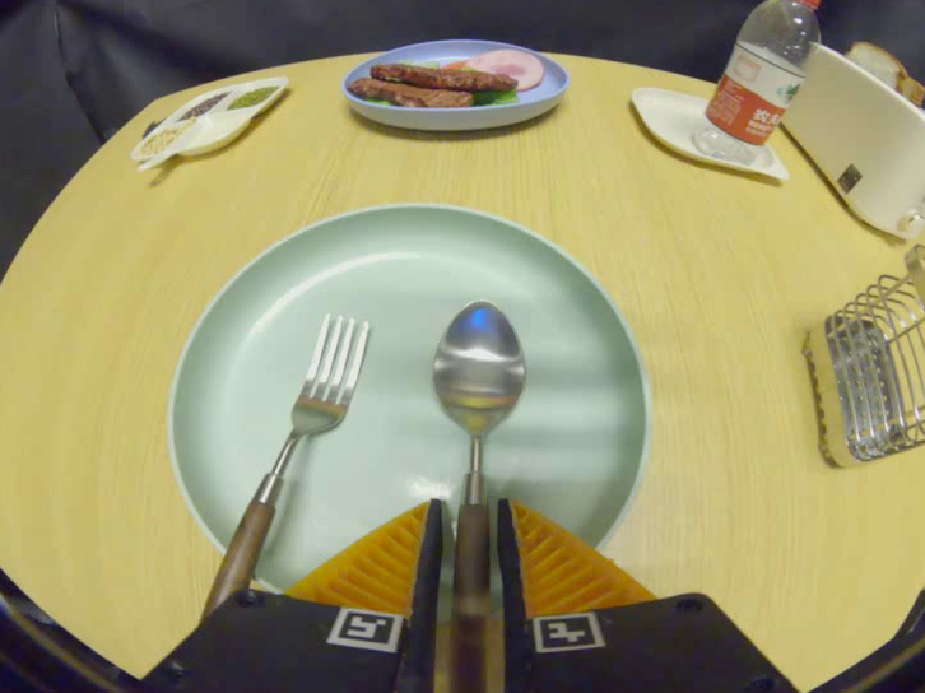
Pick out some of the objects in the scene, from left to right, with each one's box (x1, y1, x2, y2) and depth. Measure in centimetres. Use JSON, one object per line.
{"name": "white divided sauce dish", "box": [130, 76, 288, 172], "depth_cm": 29.3}
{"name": "light green plate", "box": [171, 205, 650, 589], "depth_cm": 16.3}
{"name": "metal fork", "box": [203, 315, 369, 617], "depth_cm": 17.2}
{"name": "blue oval plate", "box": [341, 39, 570, 131], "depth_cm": 27.0}
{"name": "pink ham slice", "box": [464, 48, 544, 90], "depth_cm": 33.7}
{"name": "white divided sauce dish", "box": [631, 88, 789, 181], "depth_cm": 32.1}

